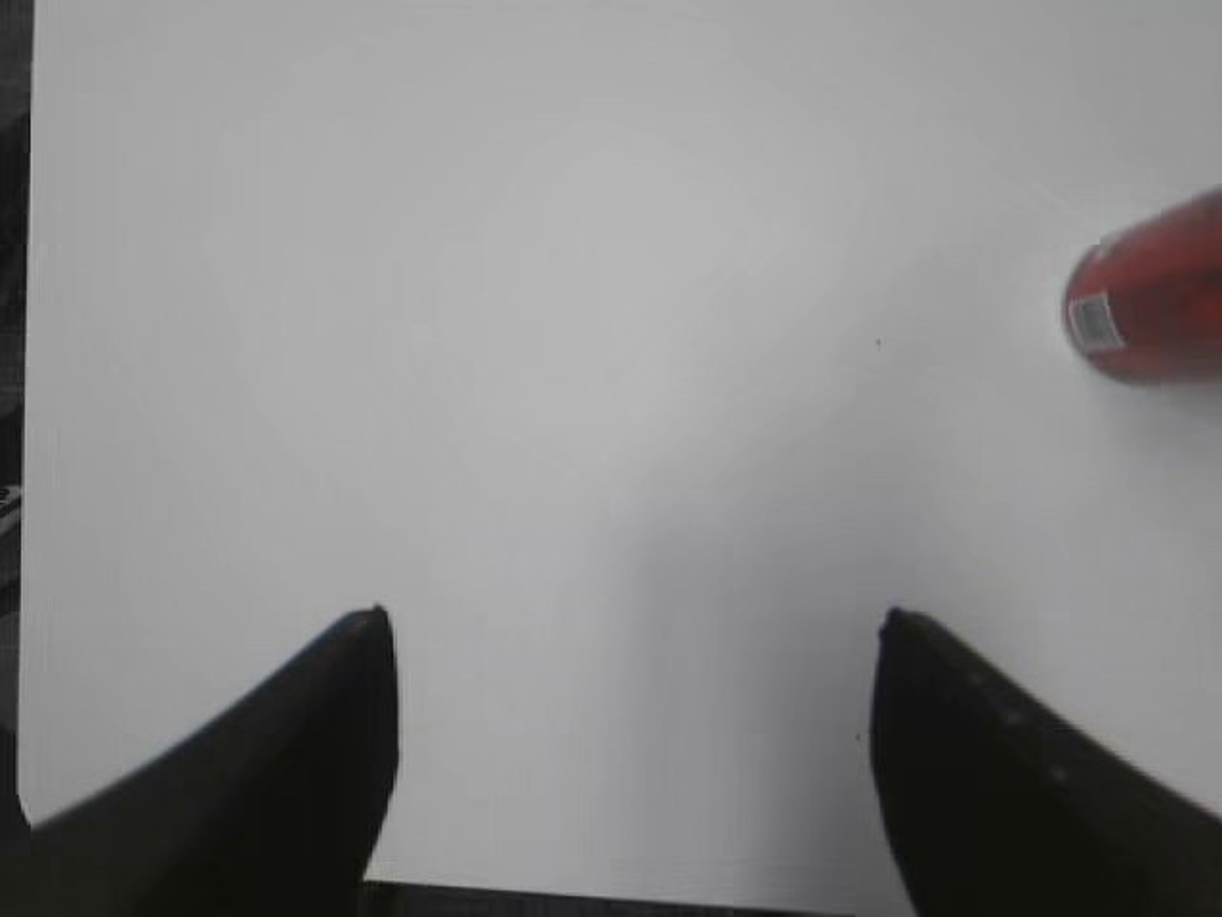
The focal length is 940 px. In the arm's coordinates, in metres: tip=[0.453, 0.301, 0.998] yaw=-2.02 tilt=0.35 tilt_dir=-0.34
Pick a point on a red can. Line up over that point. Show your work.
Red can: pixel (1142, 295)
Going straight down, the gripper lands at: (646, 516)
Offset right in the picture ≈ 0.141 m
Offset up in the picture ≈ 0.071 m
Picture right, in the arm's axes = (cos(yaw), sin(yaw)) = (cos(-2.02), sin(-2.02)) = (-0.434, -0.901)
Picture up, in the arm's axes = (-sin(yaw), cos(yaw)) = (0.901, -0.434)
Move = offset right · picture right + offset up · picture up = 0.141 · (-0.434, -0.901) + 0.071 · (0.901, -0.434) = (0.003, -0.158) m
New position = tip + move = (0.453, 0.301) + (0.003, -0.158) = (0.456, 0.143) m
Distance to move = √(0.003² + (-0.158)²) = 0.158 m
Already lined up (within 0.02 m)? 0.158 ≥ 0.02, so no
